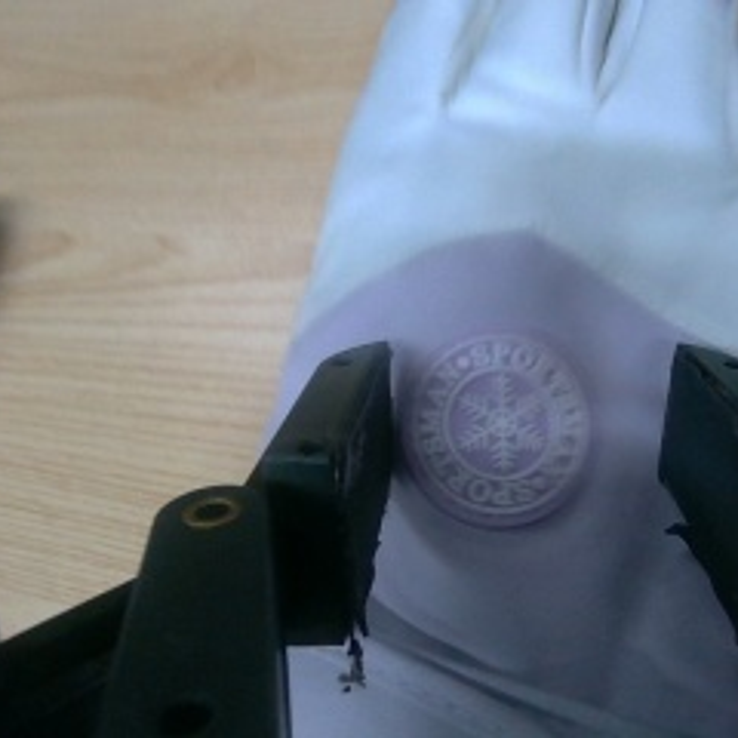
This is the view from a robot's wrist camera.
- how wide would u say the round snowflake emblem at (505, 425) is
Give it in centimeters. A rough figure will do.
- 3 cm
